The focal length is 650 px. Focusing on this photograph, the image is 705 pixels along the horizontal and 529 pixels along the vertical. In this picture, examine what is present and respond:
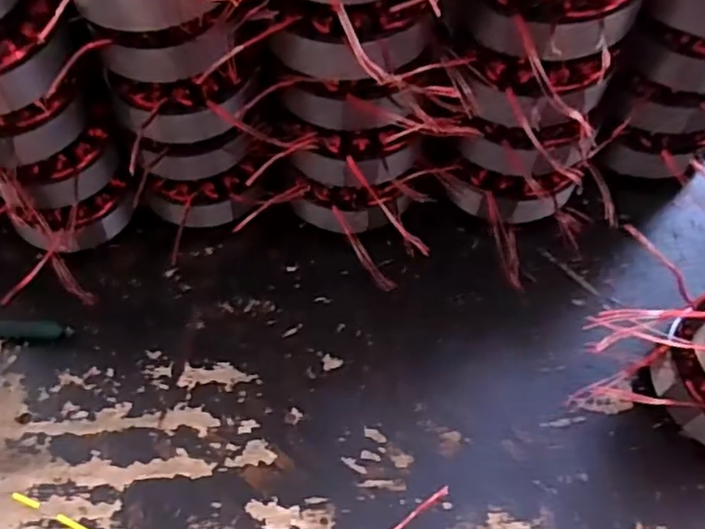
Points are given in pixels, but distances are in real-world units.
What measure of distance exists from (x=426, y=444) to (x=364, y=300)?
0.099m

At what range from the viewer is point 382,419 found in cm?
36.8

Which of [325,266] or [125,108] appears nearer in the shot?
[125,108]

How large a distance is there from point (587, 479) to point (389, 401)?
111 millimetres

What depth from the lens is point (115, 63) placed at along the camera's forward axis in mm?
342

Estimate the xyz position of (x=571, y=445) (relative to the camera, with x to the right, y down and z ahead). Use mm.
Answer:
(118, 101, 371)

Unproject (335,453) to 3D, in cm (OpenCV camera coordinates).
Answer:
(-1.0, 10.5, 35.4)

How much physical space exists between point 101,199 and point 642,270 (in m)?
0.342

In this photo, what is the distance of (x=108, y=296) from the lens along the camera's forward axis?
40.0 cm

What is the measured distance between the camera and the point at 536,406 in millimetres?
384

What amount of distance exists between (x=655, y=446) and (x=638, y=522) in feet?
0.155

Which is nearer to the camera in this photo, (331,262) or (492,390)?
(492,390)

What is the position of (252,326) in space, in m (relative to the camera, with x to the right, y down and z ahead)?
(-0.063, 0.040, 0.400)

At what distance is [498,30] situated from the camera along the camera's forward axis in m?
0.360

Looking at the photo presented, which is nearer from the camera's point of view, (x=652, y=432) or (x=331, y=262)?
(x=652, y=432)

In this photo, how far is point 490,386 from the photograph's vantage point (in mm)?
391

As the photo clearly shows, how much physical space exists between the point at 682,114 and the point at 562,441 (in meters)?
0.205

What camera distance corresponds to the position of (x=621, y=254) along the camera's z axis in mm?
449

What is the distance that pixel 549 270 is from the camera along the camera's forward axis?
0.439 m

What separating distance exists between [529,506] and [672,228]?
0.721 ft

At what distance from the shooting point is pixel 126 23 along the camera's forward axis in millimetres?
312
